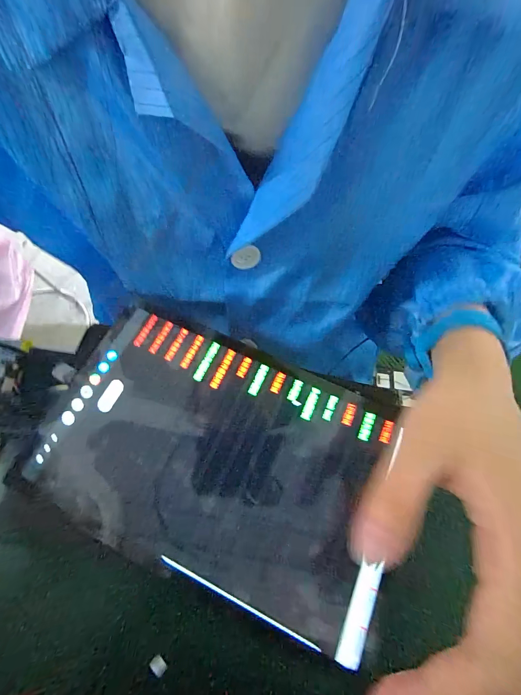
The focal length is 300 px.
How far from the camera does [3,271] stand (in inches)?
29.73

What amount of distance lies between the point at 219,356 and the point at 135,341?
6.5 cm

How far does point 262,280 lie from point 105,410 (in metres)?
0.144

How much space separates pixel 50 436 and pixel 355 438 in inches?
8.07

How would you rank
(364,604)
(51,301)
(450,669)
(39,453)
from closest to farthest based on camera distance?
1. (450,669)
2. (364,604)
3. (39,453)
4. (51,301)

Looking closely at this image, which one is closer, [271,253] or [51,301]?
[271,253]

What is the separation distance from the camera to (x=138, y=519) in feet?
0.623

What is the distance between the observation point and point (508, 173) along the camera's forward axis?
0.635ft

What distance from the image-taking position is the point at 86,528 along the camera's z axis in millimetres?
188

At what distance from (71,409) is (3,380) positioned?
0.273 ft

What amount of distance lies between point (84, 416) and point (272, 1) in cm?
23.4

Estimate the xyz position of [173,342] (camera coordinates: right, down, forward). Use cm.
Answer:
(-6.6, -0.4, 23.1)

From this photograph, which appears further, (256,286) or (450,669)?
(256,286)

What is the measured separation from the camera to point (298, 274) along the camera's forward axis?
0.698 feet

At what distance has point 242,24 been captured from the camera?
0.366 ft

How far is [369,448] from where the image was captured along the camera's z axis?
0.203 m

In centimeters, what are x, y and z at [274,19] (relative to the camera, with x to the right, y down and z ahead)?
(0.5, -12.0, 11.0)

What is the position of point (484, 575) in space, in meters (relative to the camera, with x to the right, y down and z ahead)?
(0.075, 0.077, 0.102)

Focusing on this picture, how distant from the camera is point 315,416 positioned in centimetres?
21.1

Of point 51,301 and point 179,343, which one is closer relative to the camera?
point 179,343

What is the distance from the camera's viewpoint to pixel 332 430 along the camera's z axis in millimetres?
208

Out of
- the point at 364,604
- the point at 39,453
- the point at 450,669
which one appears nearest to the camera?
the point at 450,669

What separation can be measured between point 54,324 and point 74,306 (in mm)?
99
